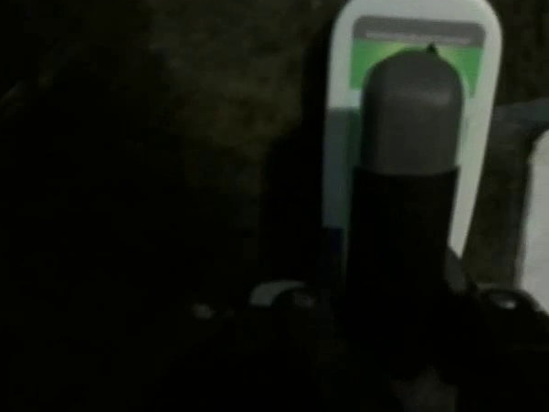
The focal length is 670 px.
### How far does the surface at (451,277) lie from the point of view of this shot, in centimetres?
Estimated at 14.2 cm.

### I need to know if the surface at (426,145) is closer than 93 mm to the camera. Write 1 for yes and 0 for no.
0

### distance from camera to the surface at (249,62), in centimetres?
16.4 cm.

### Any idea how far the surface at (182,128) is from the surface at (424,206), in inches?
Close to 2.4 in.

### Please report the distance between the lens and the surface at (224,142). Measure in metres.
Roughly 0.165 m.

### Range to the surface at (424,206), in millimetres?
Somewhere near 131 mm.

